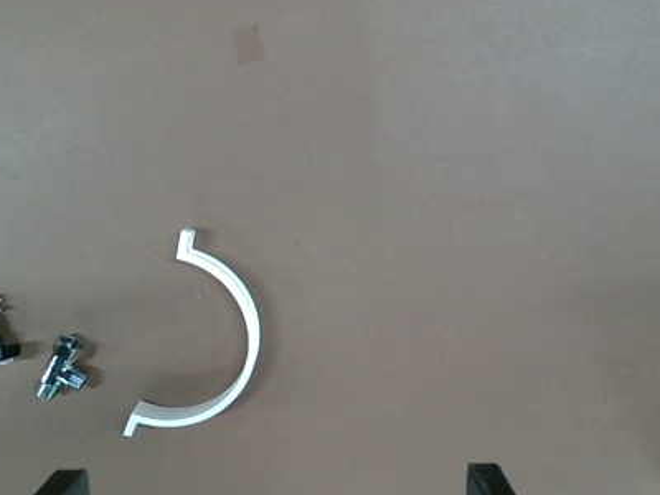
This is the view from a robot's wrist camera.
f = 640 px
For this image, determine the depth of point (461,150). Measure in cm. 55.1
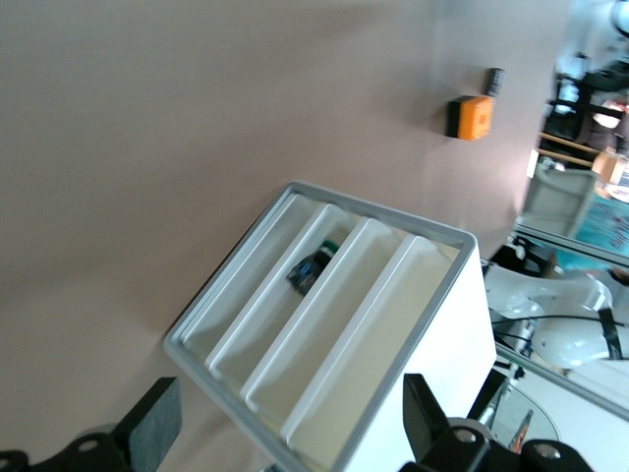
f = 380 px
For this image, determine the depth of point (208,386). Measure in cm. 42.4
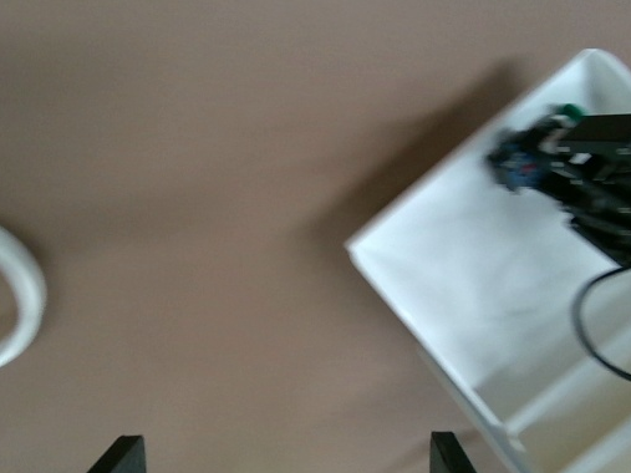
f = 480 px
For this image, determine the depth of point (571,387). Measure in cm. 45.5
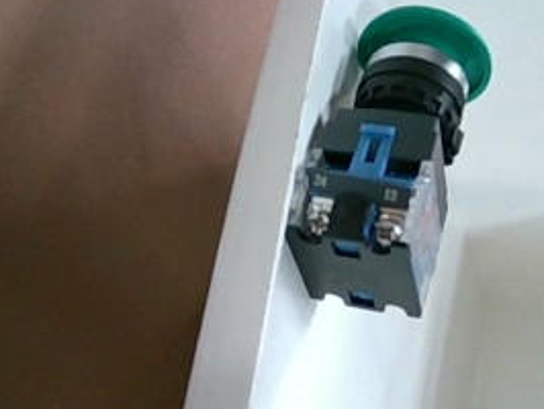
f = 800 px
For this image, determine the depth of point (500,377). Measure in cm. 34.8
